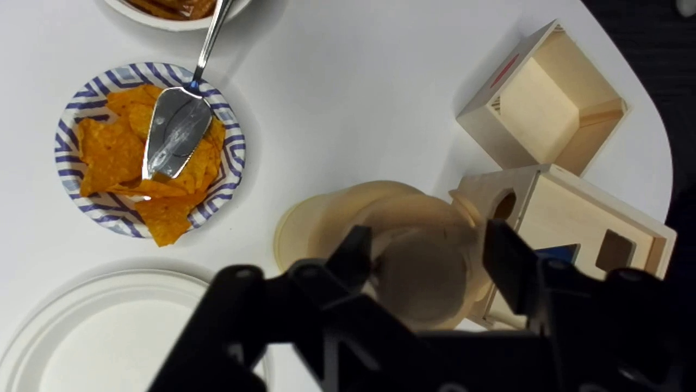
distance camera pixel (69, 327)
In inches, please. Answer in JSON. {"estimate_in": 14.1}
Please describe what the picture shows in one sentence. A dark gripper is positioned over a pale, tan-coloured object on a white table, with a bowl of orange chips, a white plate and light wooden boxes nearby.
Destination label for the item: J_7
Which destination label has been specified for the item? J_7
Report the depth value at the point at (421, 278). In inches, please. Answer in JSON. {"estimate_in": 6.5}
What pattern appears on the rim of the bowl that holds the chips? Blue and white stripes
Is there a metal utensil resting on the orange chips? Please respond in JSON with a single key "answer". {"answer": "yes"}
Estimate how far from the lens pixel (427, 210) is. In inches, please. Answer in JSON. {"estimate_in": 7.1}
